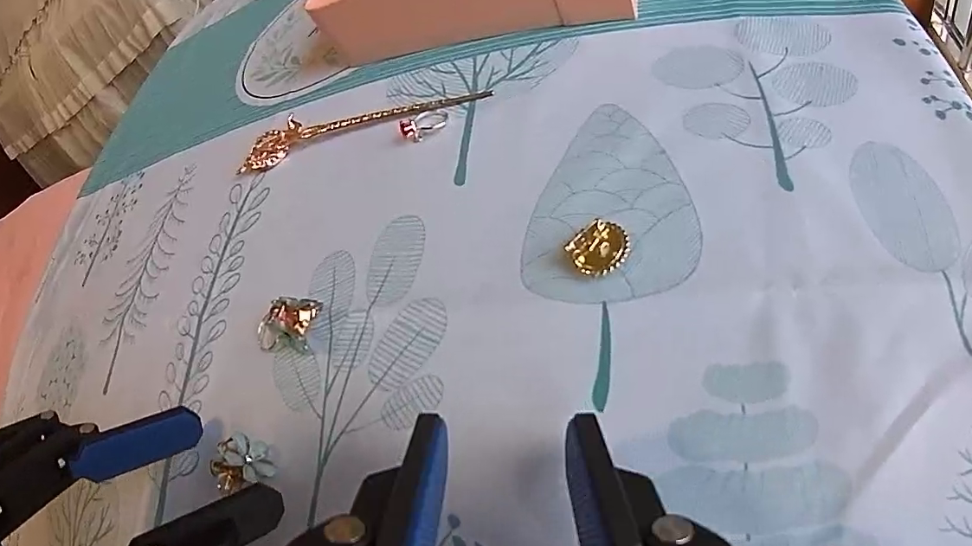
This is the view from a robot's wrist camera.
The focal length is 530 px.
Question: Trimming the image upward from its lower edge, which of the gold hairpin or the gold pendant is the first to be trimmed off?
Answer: the gold pendant

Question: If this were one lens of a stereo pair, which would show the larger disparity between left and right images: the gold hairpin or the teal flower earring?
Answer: the teal flower earring

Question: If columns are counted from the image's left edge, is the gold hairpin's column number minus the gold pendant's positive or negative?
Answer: negative

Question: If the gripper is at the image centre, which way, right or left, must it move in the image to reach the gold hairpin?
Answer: left

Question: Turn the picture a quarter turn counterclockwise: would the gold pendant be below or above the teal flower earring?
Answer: above

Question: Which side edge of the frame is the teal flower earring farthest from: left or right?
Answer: right

